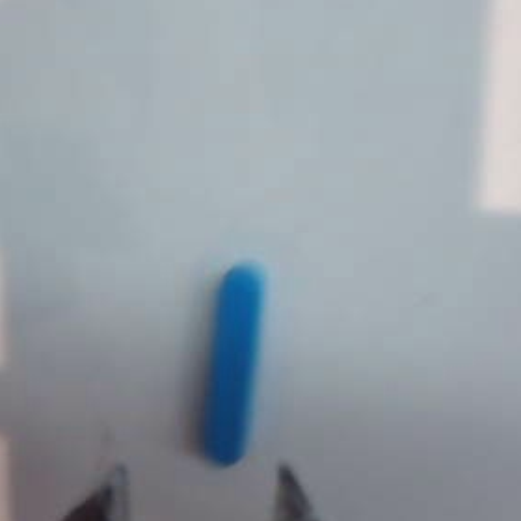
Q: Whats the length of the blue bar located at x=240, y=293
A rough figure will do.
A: 3 cm
